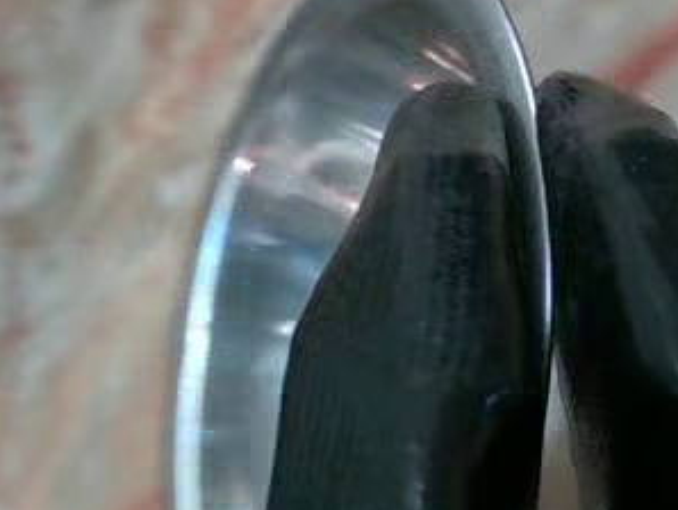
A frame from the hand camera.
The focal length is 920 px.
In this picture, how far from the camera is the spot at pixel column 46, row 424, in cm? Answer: about 32.9 centimetres
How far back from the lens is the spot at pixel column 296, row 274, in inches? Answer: about 6.7 inches
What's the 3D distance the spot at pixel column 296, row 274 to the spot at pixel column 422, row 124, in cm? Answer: about 9.1 centimetres
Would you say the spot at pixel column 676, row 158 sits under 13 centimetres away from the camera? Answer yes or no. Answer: yes
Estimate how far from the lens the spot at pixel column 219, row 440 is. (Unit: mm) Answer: about 166 millimetres
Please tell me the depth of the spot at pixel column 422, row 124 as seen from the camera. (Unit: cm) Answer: about 8.2 centimetres
